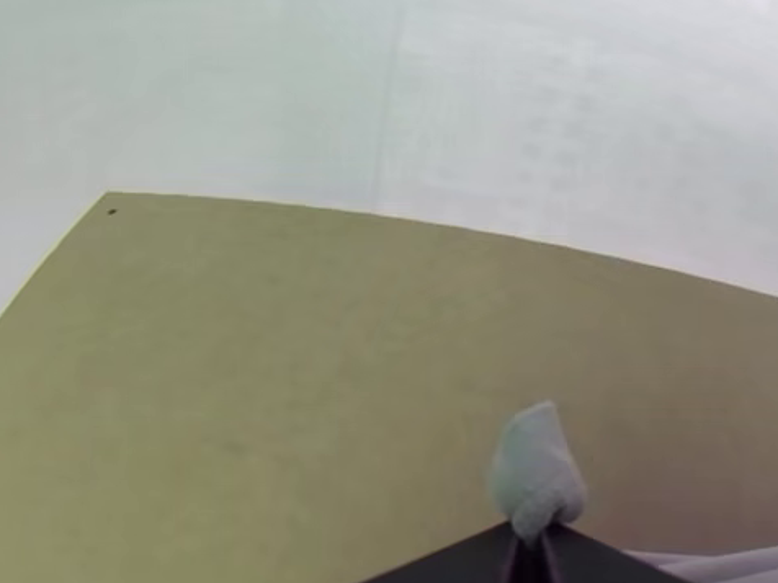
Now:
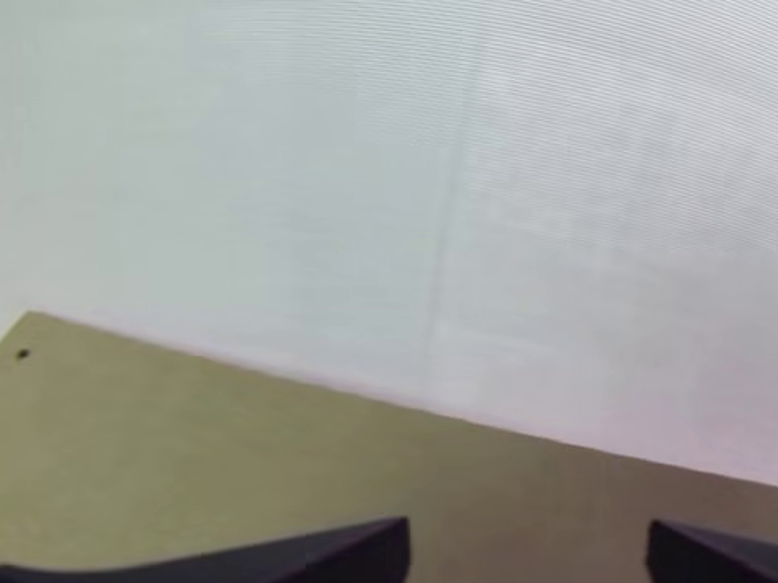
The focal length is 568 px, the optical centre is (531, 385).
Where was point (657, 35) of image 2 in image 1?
[501, 5]
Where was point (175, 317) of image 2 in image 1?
[228, 183]
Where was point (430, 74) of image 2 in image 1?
[388, 33]
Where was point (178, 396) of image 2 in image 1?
[241, 215]
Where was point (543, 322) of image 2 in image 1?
[453, 163]
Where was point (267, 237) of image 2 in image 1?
[294, 126]
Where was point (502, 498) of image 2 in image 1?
[432, 248]
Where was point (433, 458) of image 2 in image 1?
[393, 233]
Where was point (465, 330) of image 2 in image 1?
[409, 173]
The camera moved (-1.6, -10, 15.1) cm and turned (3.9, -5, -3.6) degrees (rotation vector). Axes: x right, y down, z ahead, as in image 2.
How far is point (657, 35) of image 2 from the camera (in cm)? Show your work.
Match in image 1: (501, 5)
Lens distortion: too large to triangulate
Estimated depth ~ 13.8 cm
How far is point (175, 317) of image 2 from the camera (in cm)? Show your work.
Match in image 1: (228, 183)
Lens distortion: too large to triangulate
Estimated depth ~ 21.3 cm
